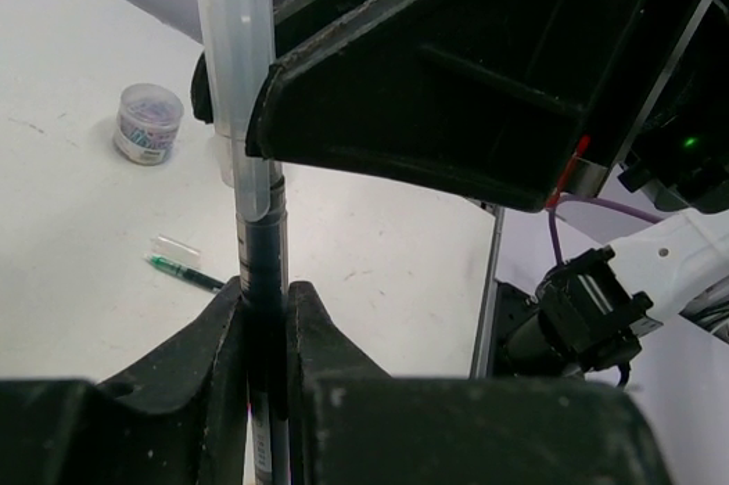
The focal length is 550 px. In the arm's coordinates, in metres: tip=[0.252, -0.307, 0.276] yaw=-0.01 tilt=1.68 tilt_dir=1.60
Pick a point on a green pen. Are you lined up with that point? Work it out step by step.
Green pen: at (161, 263)
Spot straight below the gripper: (272, 291)
Offset right in the image ≈ -0.019 m
Offset up in the image ≈ 0.214 m
Image right, in the arm's axes = (cos(yaw), sin(yaw)) = (cos(-0.01), sin(-0.01)) = (1.000, -0.010)
Image up, in the arm's axes = (-sin(yaw), cos(yaw)) = (0.010, 1.000)
Move = offset right × image right + offset up × image up = -0.019 × (1.000, -0.010) + 0.214 × (0.010, 1.000) = (-0.017, 0.214) m
Goal = tip + move = (0.252, -0.307) + (-0.017, 0.214) = (0.235, -0.093) m
Distance to move = √((-0.017)² + 0.214²) = 0.215 m
Lined up (within 0.02 m)? 0.215 ≥ 0.02, so no
